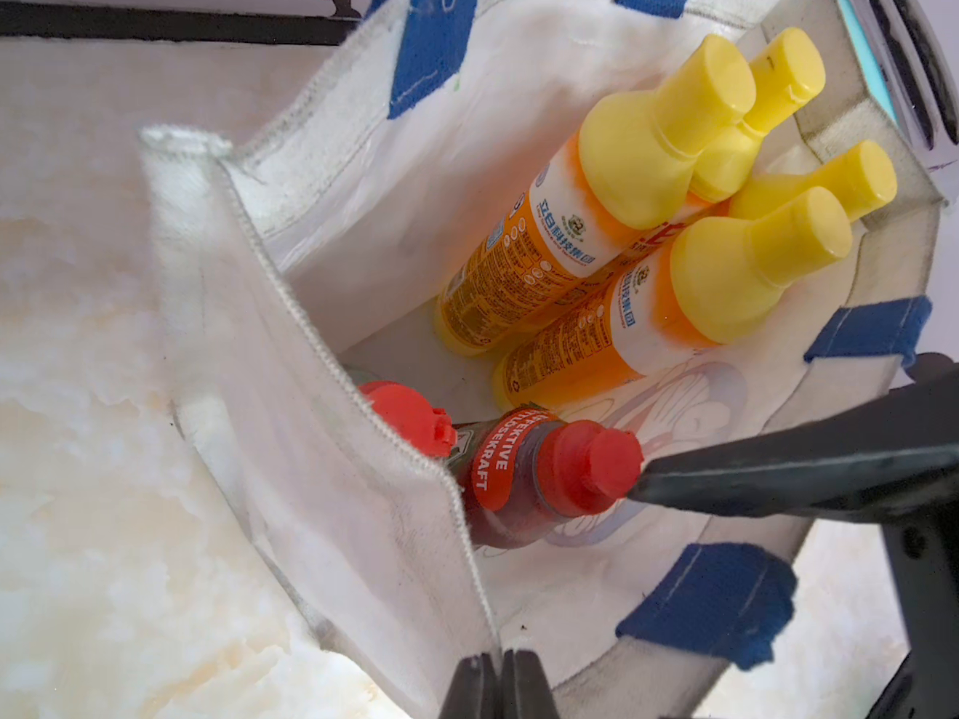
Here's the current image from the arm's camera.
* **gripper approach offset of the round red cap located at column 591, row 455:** 7.1 cm.
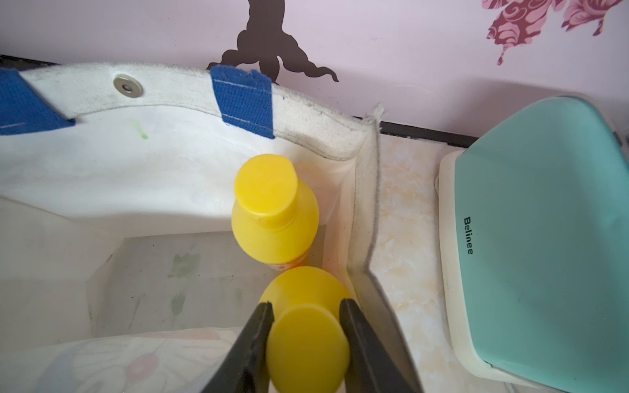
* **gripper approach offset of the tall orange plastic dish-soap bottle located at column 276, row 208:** 1.7 cm.
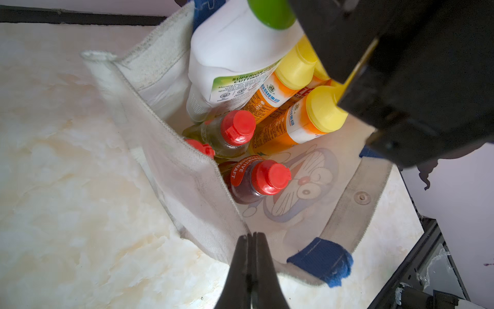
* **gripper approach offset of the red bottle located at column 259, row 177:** 6.6 cm.
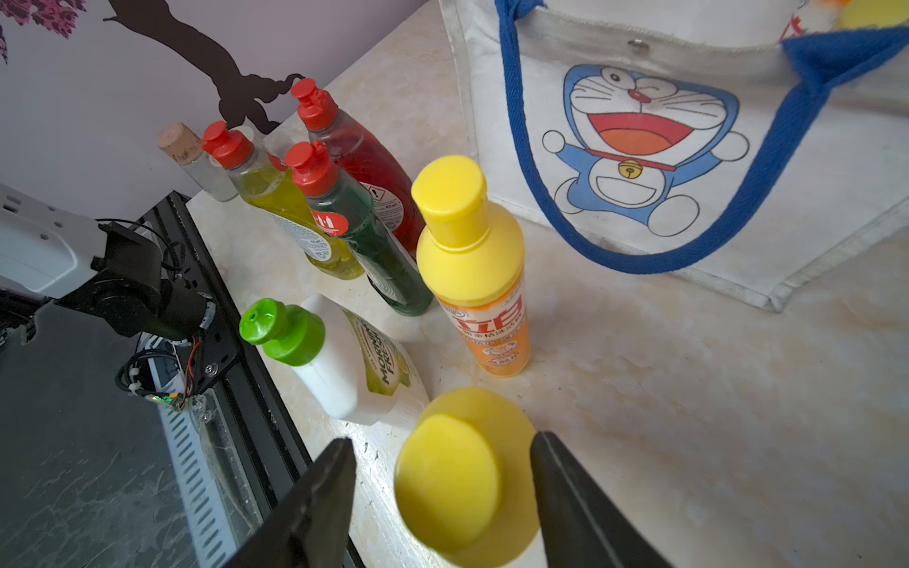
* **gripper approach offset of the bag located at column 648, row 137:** 20.8 cm.
